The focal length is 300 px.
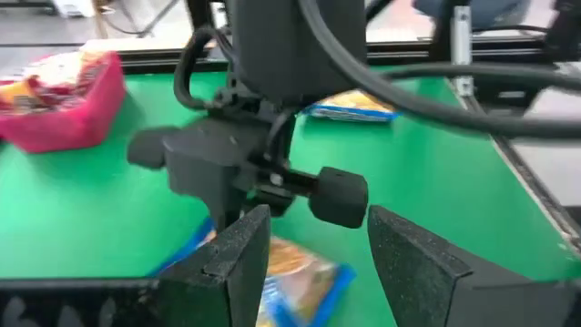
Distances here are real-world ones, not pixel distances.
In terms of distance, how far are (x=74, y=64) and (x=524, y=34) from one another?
808 millimetres

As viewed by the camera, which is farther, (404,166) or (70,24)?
(70,24)

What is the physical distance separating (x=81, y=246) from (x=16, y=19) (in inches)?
176.74

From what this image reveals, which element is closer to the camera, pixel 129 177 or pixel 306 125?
pixel 129 177

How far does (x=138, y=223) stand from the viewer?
0.326 metres

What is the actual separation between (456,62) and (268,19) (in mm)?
503

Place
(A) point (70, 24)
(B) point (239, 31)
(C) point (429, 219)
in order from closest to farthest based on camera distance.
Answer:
(B) point (239, 31) < (C) point (429, 219) < (A) point (70, 24)

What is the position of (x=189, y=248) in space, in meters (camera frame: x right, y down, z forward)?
(-0.104, 0.087, 0.303)

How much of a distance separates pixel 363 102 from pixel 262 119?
0.897ft

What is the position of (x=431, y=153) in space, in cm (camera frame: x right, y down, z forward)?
(18.8, -1.3, 39.0)

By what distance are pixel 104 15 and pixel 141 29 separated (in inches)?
28.72

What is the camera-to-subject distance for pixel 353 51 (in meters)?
0.130

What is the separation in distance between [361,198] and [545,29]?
0.631 m

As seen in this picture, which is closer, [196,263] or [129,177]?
[196,263]

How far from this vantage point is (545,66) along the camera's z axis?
1.820 ft

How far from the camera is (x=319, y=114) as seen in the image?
43.5 cm

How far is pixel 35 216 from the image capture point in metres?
0.337

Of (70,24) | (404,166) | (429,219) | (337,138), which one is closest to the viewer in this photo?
(429,219)

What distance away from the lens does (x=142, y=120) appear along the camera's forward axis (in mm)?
466

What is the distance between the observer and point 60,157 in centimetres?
41.0

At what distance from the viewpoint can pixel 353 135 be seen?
1.381ft

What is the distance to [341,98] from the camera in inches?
17.19

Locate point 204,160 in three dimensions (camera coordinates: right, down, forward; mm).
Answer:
(-48, -2, 165)
